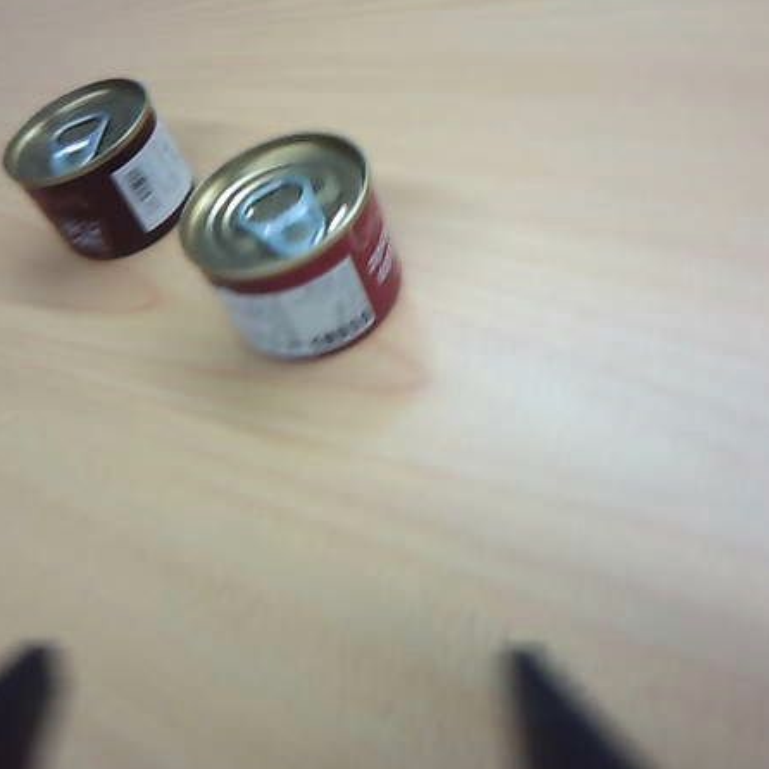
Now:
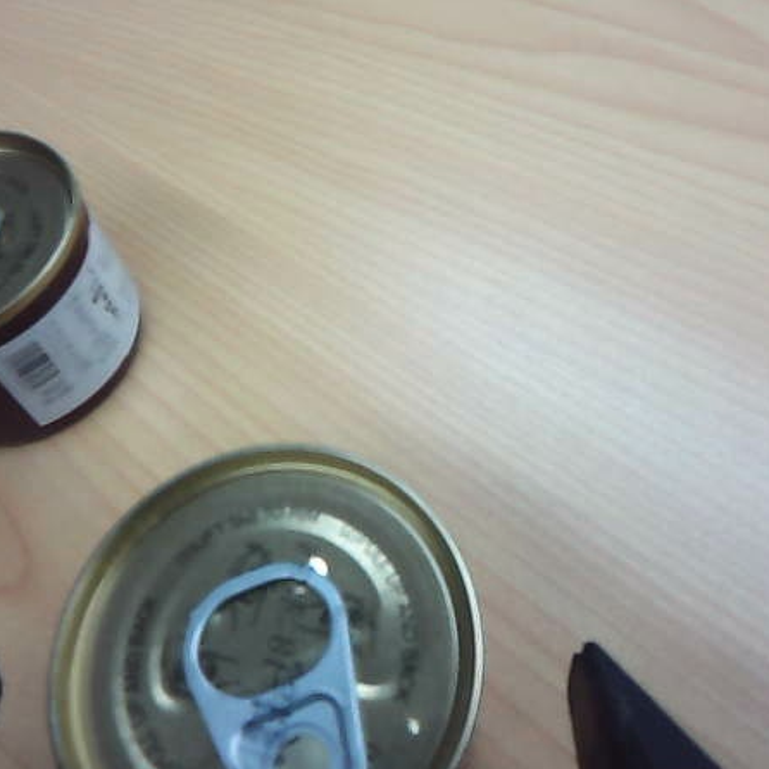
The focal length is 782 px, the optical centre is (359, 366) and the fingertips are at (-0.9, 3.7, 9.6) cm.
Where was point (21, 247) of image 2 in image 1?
[121, 124]
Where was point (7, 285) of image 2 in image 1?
[118, 137]
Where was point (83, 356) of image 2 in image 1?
[164, 183]
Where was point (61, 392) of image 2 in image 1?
[155, 206]
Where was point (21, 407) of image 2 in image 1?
[134, 215]
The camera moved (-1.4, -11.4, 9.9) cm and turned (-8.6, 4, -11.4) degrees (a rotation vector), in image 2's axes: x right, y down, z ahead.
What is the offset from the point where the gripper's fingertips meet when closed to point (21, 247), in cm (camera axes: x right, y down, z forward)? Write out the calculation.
Match in image 1: (121, 124)
Lens distortion: small
With the camera's turn undone = (121, 124) rotated by (8.6, -4, 11.4) degrees = (112, -72)
Shift in y = -72 - 247 = -319 px
Pixels from centre = -72 - 366 = -438 px
Depth = (focal length * move down - pixels from centre * move ahead) / shift = (782 * (-11.4) - (-438) * 9.9) / (-319) = (-8914.8 - (-4336.2)) / (-319) = -4578.6 / (-319) = 14.4 cm
Right of the camera = (x - centre x) * depth / focal length = (21 - 359) * 14.4 / 782 = -6.2 cm
Down from the camera = (y - centre y) * depth / focal length = (247 - 366) * 14.4 / 782 = -2.2 cm
Offset = (right, down, depth) - fingertips = (-6.2, -2.2, 14.4) - (-0.9, 3.7, 9.6) = (-5.3, -5.9, 4.8) cm
If I closed now, would that point be between the fingertips? no
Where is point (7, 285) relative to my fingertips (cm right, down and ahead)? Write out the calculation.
Match in image 1: (118, 137)
Lens distortion: small
With the camera's turn undone = (118, 137) rotated by (8.6, -4, 11.4) degrees = (107, -58)
Shift in y = -58 - 285 = -343 px
Pixels from centre = -58 - 366 = -424 px
Depth = (focal length * move down - pixels from centre * move ahead) / shift = (782 * (-11.4) - (-424) * 9.9) / (-343) = (-8914.8 - (-4197.6)) / (-343) = -4717.2 / (-343) = 13.8 cm
Right of the camera = (x - centre x) * depth / focal length = (7 - 359) * 13.8 / 782 = -6.2 cm
Down from the camera = (y - centre y) * depth / focal length = (285 - 366) * 13.8 / 782 = -1.4 cm
Offset = (right, down, depth) - fingertips = (-6.2, -1.4, 13.8) - (-0.9, 3.7, 9.6) = (-5.3, -5.1, 4.2) cm
If I closed now, would that point be between the fingertips? no
